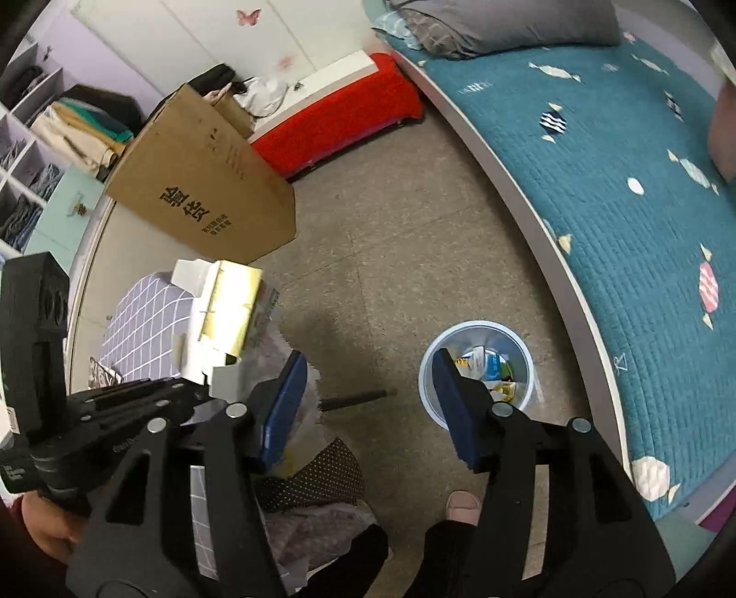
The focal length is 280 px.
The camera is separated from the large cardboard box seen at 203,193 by 92.1 cm.
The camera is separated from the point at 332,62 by 114.0 cm.
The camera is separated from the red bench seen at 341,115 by 112.2 cm.
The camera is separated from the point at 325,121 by 113.1 cm.
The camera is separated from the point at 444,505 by 63.4 cm.
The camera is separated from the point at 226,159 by 90.7 cm.
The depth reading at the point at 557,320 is 70.9 cm.
